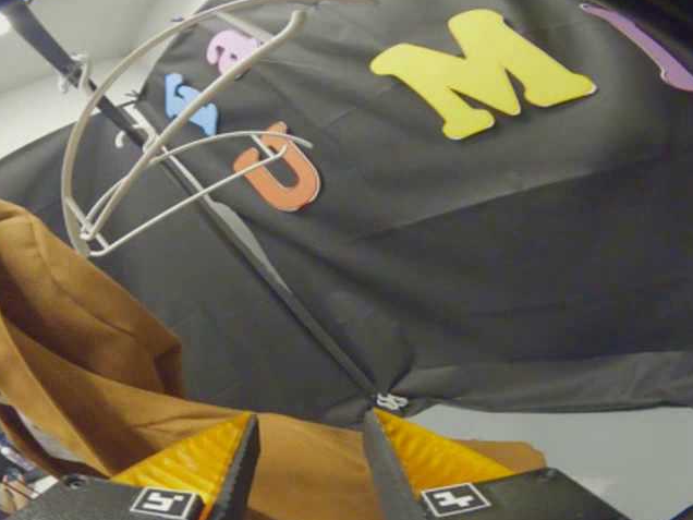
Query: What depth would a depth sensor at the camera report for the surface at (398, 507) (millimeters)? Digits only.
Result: 68
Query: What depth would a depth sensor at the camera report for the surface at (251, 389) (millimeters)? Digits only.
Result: 1129
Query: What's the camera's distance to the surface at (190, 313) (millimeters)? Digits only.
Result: 1017
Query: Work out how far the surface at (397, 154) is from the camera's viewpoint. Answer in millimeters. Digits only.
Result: 689
